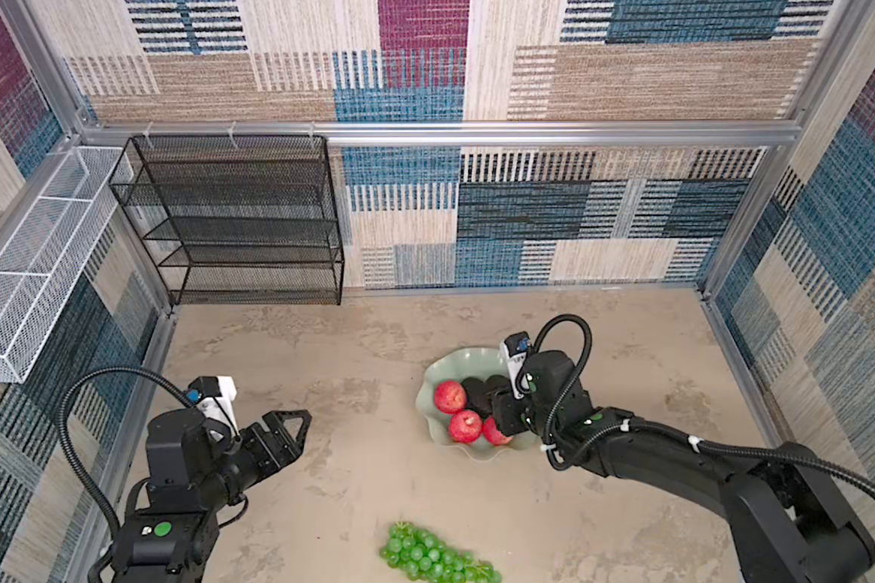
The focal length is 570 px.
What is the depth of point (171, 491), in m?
0.575
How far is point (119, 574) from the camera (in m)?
0.513
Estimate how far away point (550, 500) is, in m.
0.937
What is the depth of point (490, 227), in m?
1.160
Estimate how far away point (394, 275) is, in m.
1.243
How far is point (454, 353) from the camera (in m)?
1.051
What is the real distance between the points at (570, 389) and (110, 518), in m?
0.544
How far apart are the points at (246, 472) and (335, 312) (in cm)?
58.3
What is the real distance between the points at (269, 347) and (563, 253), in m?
0.646
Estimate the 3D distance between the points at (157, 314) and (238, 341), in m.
0.243
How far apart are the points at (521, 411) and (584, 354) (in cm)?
14.6
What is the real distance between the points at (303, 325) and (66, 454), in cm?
61.7
